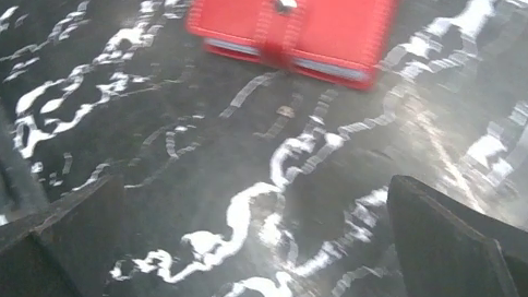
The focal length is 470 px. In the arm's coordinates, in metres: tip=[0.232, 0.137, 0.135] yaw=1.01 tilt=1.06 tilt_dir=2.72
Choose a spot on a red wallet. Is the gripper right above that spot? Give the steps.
Red wallet: at (292, 7)
Going straight down, the gripper lands at: (307, 195)
Gap right in the image ≈ 0.001 m
Gap up in the image ≈ 0.095 m
Image right, in the arm's axes = (cos(yaw), sin(yaw)) = (cos(1.01), sin(1.01)) = (0.532, 0.847)
Image up, in the arm's axes = (-sin(yaw), cos(yaw)) = (-0.847, 0.532)
Move = gap right × image right + gap up × image up = 0.001 × (0.532, 0.847) + 0.095 × (-0.847, 0.532) = (-0.080, 0.051) m
Target = tip + move = (0.232, 0.137) + (-0.080, 0.051) = (0.152, 0.188) m
Length of the move = √((-0.080)² + 0.051²) = 0.095 m
Lined up (within 0.02 m)? 0.095 ≥ 0.02, so no
